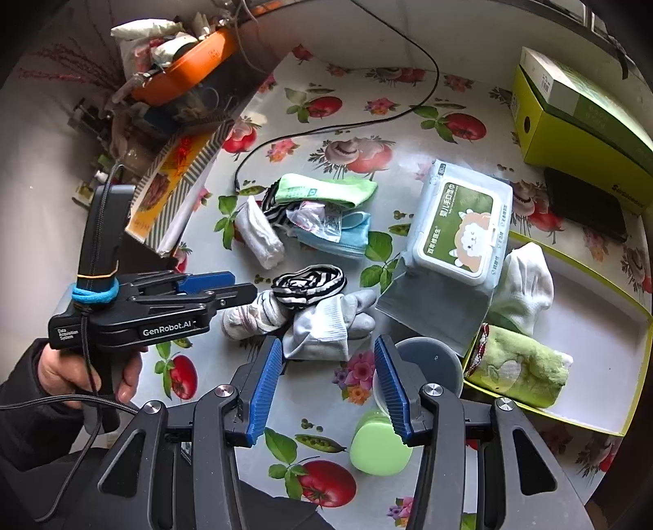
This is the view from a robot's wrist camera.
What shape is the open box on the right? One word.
Rectangular
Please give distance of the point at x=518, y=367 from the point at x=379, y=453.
approximately 137 mm
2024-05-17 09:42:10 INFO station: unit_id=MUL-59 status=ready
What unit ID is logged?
MUL-59
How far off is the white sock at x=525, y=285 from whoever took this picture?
approximately 169 mm
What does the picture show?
A hand-held gripper reaches over a table with a fruit-and-vegetable patterned cover, holding small bundled fabric items, a pack of wipes and an open box.
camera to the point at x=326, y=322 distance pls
approximately 221 mm
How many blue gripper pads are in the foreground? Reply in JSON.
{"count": 2}
